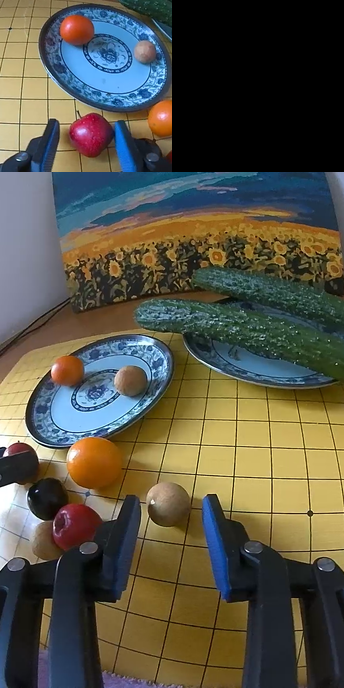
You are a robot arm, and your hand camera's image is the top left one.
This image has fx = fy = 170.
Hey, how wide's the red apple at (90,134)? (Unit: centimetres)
Something like 3.0 cm.
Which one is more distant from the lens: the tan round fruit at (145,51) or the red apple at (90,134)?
The tan round fruit is further away.
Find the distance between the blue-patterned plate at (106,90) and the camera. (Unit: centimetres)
15.8 cm or so.
